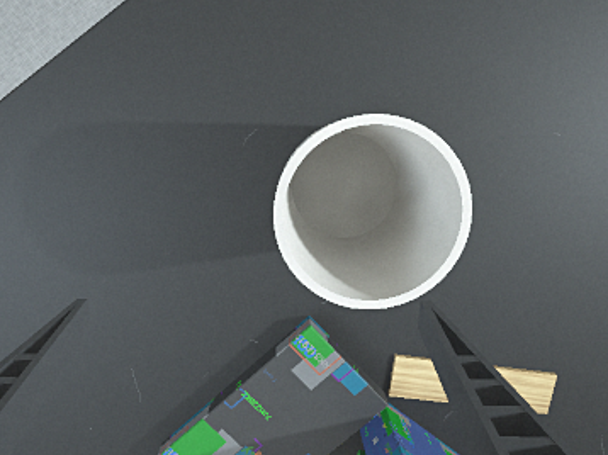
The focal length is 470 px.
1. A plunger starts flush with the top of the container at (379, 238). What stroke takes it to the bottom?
About 9.2cm
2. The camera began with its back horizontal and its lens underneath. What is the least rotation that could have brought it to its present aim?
About 13°
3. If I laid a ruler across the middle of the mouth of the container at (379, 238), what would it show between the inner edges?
About 7.4cm
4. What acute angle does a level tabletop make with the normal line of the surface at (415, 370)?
About 90°
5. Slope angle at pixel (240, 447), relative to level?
About 0°
